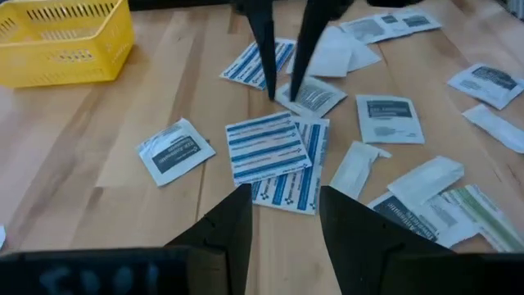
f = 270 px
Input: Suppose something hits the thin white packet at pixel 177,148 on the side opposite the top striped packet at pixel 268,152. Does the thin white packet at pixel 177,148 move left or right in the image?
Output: right
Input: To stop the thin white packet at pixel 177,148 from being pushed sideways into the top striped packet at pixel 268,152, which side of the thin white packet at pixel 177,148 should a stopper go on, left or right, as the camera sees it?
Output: right
